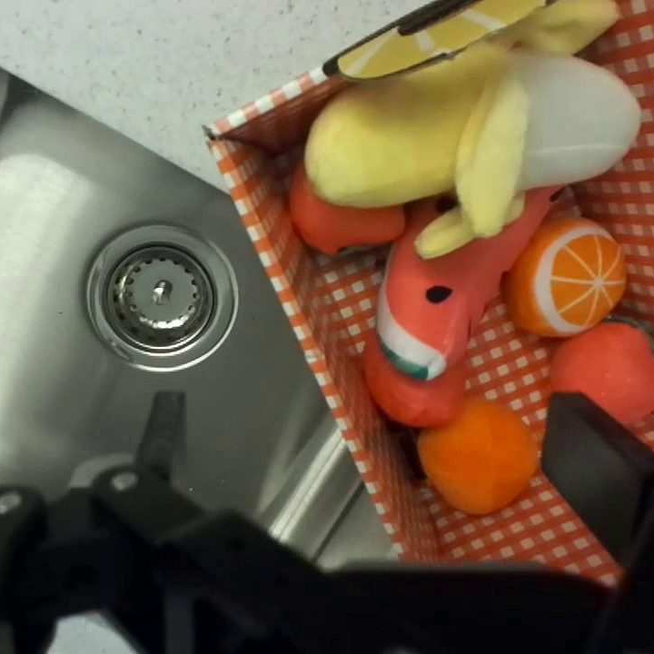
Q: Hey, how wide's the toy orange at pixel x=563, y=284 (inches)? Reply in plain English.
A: Side to side, the width of the toy orange at pixel x=563, y=284 is about 2.0 in.
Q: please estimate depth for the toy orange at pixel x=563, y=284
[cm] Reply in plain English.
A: From where the picture was taken, the toy orange at pixel x=563, y=284 is about 30.0 cm away.
